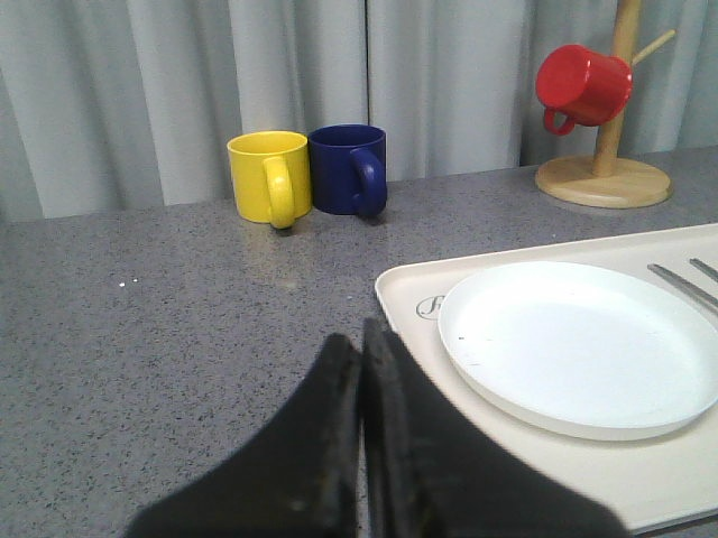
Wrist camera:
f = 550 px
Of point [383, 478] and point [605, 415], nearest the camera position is point [383, 478].
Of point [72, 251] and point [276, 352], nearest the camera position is point [276, 352].
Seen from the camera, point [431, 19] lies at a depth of 64.2 cm.
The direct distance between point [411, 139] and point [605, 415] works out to 44.3 cm.
